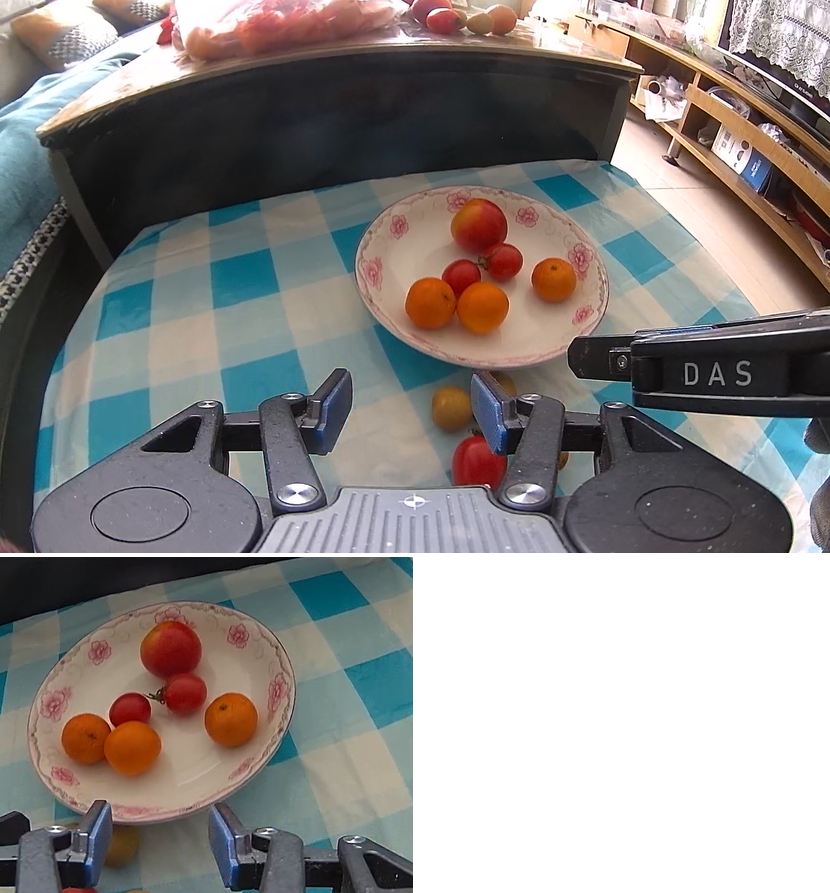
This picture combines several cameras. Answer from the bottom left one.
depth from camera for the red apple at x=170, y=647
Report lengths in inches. 10.7 in
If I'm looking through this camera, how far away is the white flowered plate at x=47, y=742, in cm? 26.3 cm
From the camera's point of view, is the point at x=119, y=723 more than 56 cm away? no
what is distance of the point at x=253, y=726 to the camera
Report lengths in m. 0.243 m
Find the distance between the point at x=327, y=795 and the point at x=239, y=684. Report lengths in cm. 10.0 cm
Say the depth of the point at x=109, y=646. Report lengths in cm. 31.3 cm
